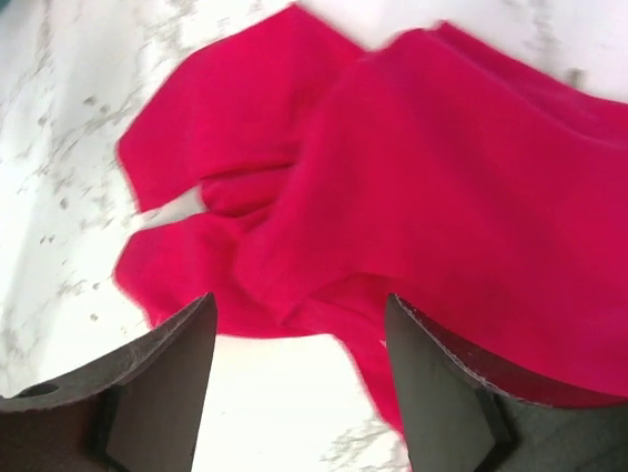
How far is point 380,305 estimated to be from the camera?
22.9 centimetres

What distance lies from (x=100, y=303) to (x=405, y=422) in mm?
302

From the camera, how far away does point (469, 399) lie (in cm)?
7.6

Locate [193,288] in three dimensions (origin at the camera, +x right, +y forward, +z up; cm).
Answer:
(-7.6, 27.0, -3.3)

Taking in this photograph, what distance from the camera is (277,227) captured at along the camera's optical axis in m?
0.234

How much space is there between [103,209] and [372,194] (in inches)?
9.59

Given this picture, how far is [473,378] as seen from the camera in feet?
0.266

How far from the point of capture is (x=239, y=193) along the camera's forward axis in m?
0.267

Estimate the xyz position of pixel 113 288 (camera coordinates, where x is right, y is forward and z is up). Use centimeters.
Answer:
(-16.1, 34.3, -4.2)

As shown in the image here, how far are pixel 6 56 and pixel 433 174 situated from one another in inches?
17.77

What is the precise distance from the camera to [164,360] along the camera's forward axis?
9.6cm

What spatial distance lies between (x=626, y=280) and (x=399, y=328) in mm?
108

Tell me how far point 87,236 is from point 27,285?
3.51 inches

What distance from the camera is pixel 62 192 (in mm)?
376

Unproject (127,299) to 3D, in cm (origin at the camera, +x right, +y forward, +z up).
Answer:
(-14.8, 33.7, -5.0)

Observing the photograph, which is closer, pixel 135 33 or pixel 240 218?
pixel 240 218

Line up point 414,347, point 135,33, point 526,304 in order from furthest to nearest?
point 135,33 → point 526,304 → point 414,347

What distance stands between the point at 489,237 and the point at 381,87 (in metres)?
0.083

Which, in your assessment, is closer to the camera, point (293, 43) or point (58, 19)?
point (293, 43)

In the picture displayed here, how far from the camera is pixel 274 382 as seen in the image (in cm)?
28.0

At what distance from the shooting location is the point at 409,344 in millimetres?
119

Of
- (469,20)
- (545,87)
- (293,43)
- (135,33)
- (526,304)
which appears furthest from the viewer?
(135,33)

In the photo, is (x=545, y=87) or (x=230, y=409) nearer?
(x=545, y=87)
